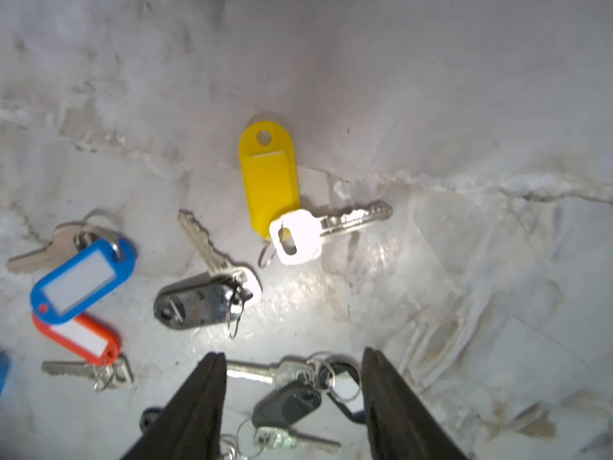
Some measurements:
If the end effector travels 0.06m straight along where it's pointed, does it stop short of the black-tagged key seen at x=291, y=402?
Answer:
Nope
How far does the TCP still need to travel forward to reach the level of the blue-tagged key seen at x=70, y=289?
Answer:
0.037m
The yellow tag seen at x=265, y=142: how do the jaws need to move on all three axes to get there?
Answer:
Left 0.013m, up 0.057m, forward 0.051m
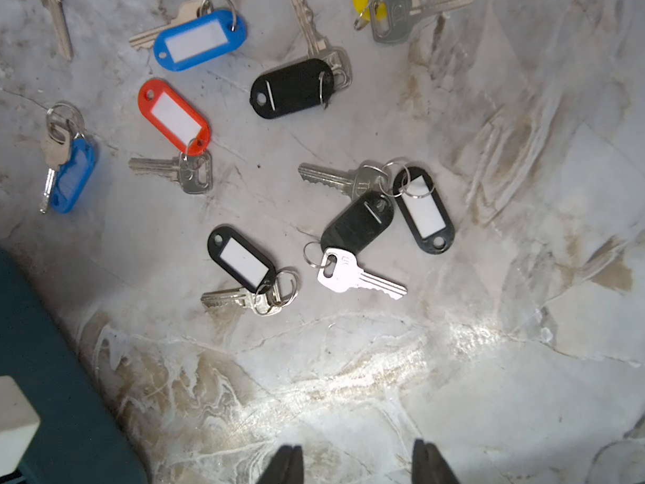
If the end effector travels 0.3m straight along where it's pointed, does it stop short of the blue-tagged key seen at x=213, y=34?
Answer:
Nope
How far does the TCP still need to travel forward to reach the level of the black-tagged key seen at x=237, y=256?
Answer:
0.129m
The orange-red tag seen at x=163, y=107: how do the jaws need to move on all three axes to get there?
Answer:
Left 0.113m, up 0.070m, forward 0.155m
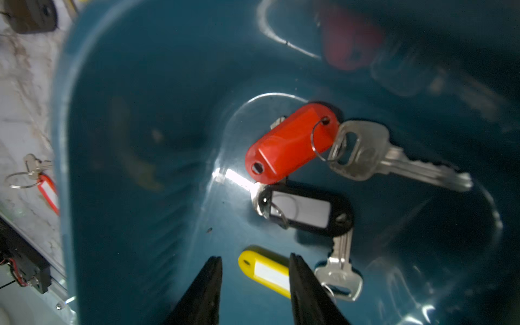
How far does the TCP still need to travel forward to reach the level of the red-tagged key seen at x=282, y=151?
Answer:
0.015m
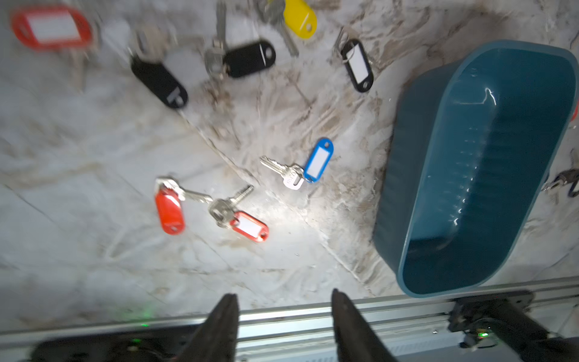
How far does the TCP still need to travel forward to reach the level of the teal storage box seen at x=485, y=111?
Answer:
0.200m
